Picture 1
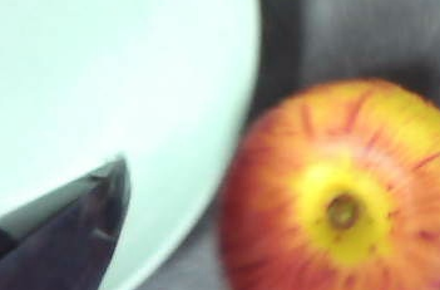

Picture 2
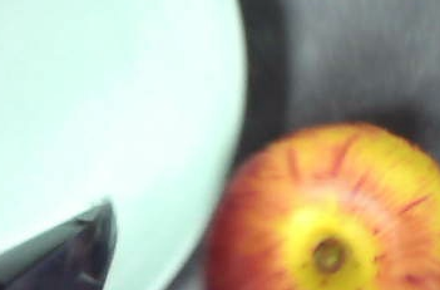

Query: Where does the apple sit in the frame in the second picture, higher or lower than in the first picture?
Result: lower
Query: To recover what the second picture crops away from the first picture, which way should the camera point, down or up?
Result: down
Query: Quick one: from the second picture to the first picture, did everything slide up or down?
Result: up
